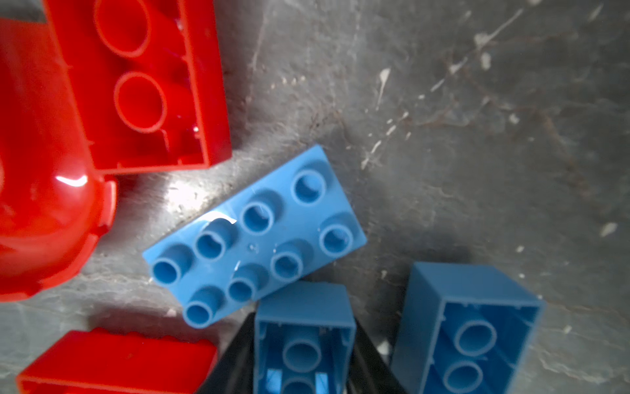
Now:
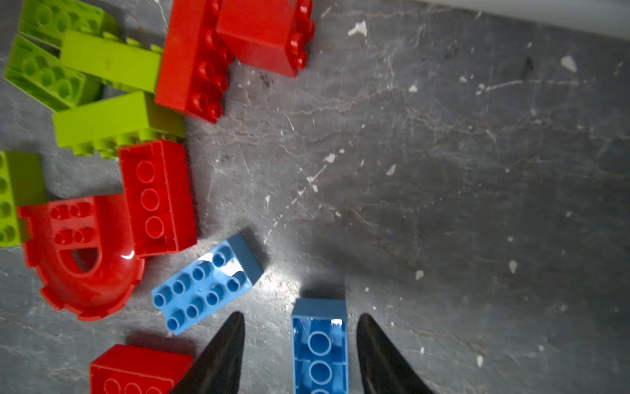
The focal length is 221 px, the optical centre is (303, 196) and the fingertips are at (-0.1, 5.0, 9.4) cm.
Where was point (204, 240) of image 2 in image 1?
[242, 154]
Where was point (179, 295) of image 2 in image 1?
[212, 260]
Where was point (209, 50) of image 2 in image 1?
out of view
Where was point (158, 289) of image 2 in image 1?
[160, 250]
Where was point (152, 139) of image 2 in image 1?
out of view
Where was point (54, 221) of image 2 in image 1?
out of view
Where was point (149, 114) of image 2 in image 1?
out of view
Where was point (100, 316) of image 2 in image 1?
[26, 293]
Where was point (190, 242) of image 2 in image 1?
[223, 152]
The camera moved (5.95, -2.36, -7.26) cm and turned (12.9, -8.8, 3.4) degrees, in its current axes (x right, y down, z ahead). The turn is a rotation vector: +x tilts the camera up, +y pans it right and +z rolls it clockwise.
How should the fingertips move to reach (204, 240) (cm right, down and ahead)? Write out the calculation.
Match in image 1: (242, 154)
Lens distortion: small
With the camera's turn undone = (242, 154) rotated by (-12.9, 8.8, -3.4) degrees = (277, 207)
Shift in x = 277 - 204 = 73 px
Pixels from centre = 277 - 303 = -26 px
Depth = (focal length * move right - pixels from centre * move ahead) / shift = (221 * 5.95 - (-26) * (-7.26)) / 73 = (1314.95 - 188.76) / 73 = 1126.19 / 73 = 15.4 cm
Right of the camera ~ -6.8 cm
Down from the camera ~ 2.8 cm
Offset = (right, down, depth) - fingertips = (-6.8, 2.8, 15.4) - (-0.1, 5.0, 9.4) = (-6.7, -2.2, 6.0) cm
Between the fingers? no
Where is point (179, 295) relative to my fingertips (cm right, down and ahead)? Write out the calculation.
Match in image 1: (212, 260)
Lens distortion: small
With the camera's turn undone = (212, 260) rotated by (-12.9, 8.8, -3.4) degrees = (249, 319)
Shift in x = 249 - 179 = 70 px
Pixels from centre = 249 - 303 = -54 px
Depth = (focal length * move right - pixels from centre * move ahead) / shift = (221 * 5.95 - (-54) * (-7.26)) / 70 = (1314.95 - 392.04) / 70 = 922.91 / 70 = 13.2 cm
Right of the camera ~ -7.4 cm
Down from the camera ~ 5.4 cm
Offset = (right, down, depth) - fingertips = (-7.4, 5.4, 13.2) - (-0.1, 5.0, 9.4) = (-7.3, 0.4, 3.8) cm
Between the fingers? no
